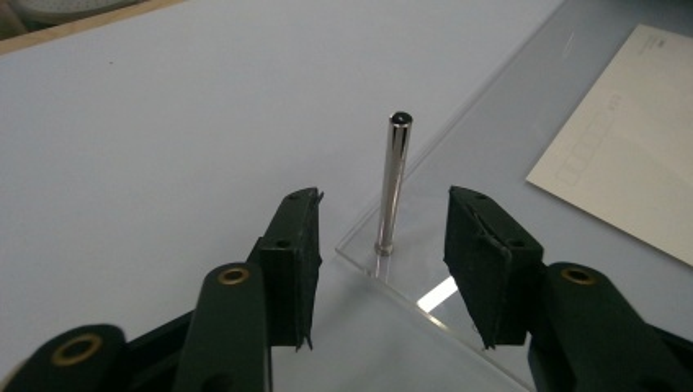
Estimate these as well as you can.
Point (453, 53) further away than point (245, 307)? Reply YES or NO.
YES

Point (193, 56) is how far from the camera (millimeters)? No need to be exact.
approximately 238 millimetres

Point to the near-corner post.
(393, 185)

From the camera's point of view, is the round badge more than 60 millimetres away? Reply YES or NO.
This image doesn't seem to have a round badge in it.

